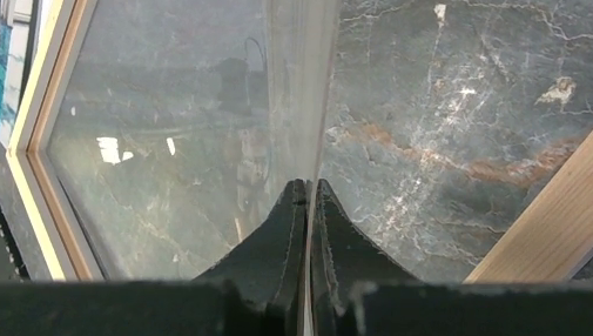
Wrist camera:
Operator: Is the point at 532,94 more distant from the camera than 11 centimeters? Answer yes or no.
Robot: yes
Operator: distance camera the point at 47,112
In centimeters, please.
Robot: Approximately 37.7 centimeters.
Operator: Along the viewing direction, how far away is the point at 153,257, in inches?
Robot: Around 11.5 inches.
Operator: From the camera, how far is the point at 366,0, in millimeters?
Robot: 188 millimeters or so.
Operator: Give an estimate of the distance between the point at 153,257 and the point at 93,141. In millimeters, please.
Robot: Roughly 102 millimeters in a straight line.
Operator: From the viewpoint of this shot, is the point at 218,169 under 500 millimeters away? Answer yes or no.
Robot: yes
